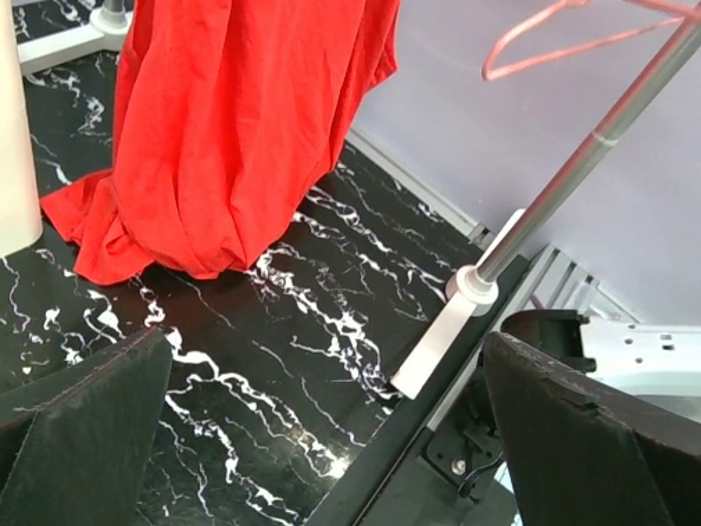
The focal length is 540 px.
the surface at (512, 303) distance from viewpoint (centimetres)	69.7
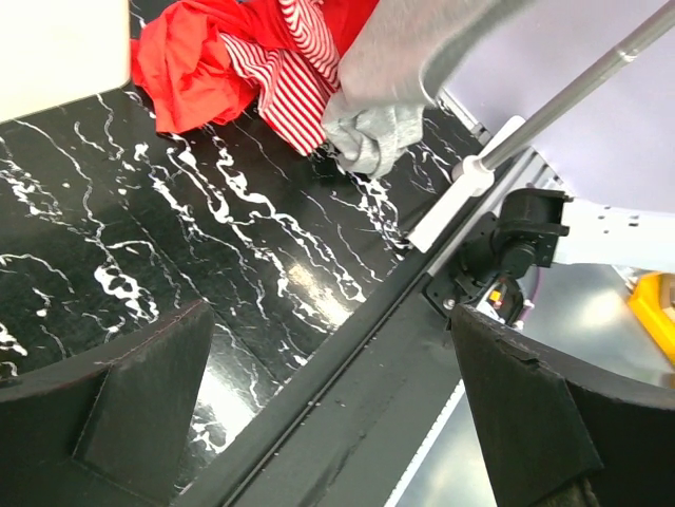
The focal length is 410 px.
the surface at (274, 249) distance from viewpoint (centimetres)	46.5
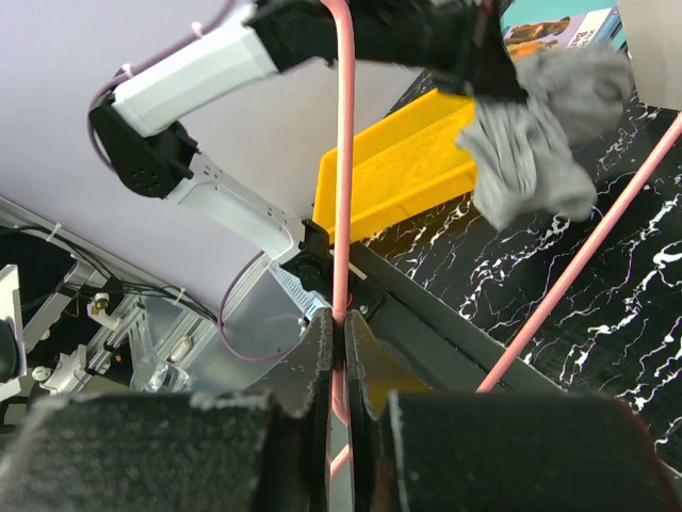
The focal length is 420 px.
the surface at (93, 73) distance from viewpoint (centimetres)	69.9
